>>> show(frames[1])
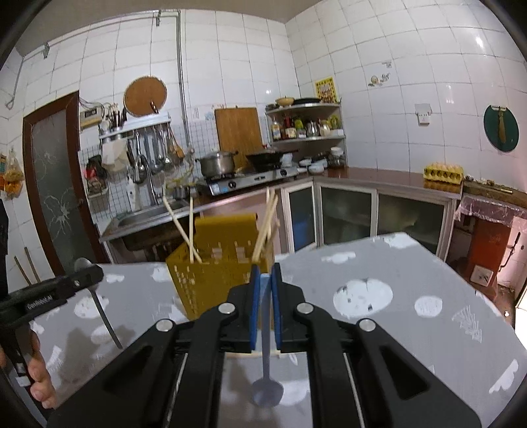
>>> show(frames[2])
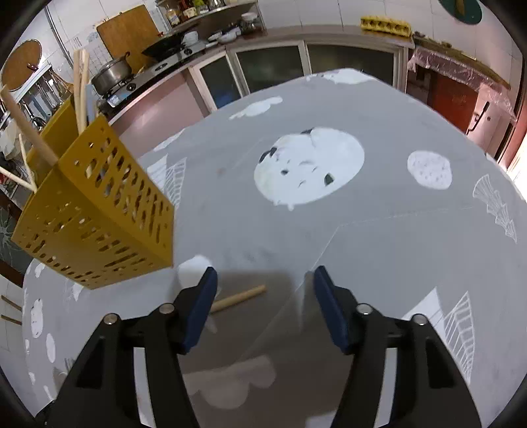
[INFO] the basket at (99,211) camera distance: 0.10m
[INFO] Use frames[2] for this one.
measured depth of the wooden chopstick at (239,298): 0.14m
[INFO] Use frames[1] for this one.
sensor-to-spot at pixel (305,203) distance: 1.58m
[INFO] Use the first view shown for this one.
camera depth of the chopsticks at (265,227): 0.31m
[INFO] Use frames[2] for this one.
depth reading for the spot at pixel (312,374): 0.10m
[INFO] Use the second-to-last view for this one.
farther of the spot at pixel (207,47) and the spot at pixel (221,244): The spot at pixel (207,47)
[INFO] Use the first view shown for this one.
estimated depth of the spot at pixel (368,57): 1.21m
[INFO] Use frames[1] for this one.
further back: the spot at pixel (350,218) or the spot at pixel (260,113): The spot at pixel (260,113)
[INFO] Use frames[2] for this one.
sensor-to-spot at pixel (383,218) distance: 0.14m
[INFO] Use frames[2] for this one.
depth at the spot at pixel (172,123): 1.02m
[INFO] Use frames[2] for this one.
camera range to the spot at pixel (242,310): 0.13m
